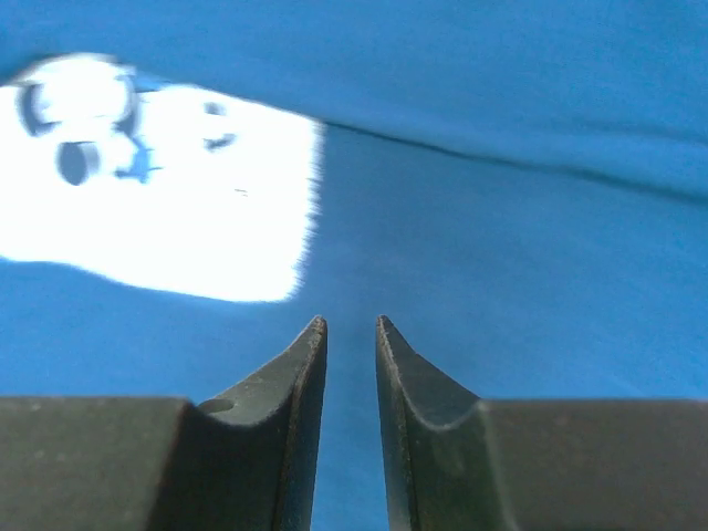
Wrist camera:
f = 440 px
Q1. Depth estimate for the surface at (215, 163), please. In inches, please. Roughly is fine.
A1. ~8 inches

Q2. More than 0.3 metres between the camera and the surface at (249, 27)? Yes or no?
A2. no

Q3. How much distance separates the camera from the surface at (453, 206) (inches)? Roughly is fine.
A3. ~7 inches

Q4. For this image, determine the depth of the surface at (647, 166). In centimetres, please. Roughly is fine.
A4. ~16 centimetres

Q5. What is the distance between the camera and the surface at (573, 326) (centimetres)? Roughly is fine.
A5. ~18 centimetres

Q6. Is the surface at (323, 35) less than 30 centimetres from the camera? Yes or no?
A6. yes

